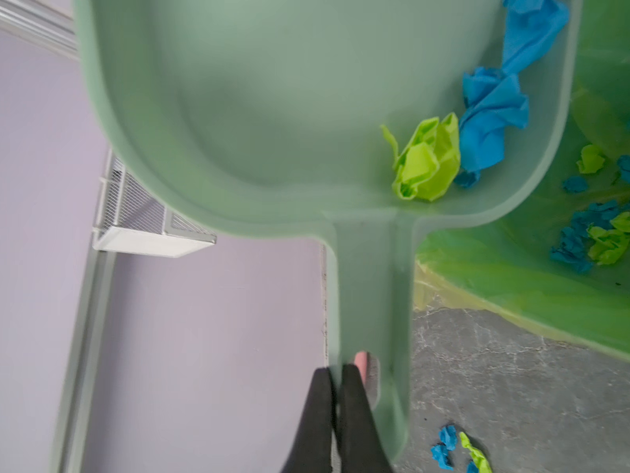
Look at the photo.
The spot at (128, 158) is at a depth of 0.063 meters.
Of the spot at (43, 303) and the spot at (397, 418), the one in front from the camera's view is the spot at (397, 418).
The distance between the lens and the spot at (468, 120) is 0.094 meters.
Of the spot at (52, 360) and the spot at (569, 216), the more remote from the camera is the spot at (52, 360).
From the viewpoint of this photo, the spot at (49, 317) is 0.356 meters away.
